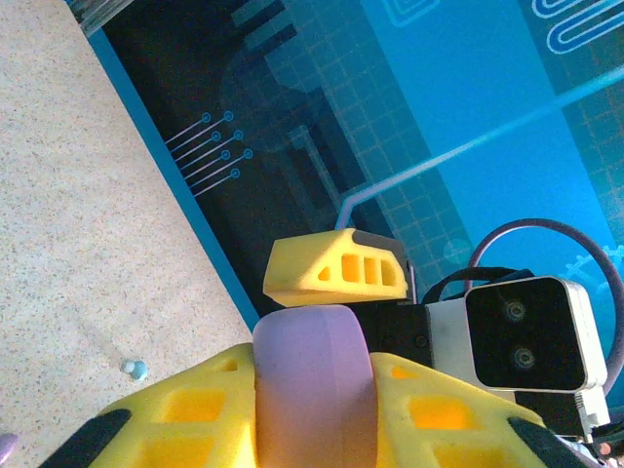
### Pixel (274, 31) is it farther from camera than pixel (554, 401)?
yep

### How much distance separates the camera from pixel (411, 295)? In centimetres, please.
18.3 centimetres

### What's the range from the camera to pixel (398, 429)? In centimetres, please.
5.9 centimetres

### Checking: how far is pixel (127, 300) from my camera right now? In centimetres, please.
46.3 centimetres

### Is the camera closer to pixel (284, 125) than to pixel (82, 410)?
nope

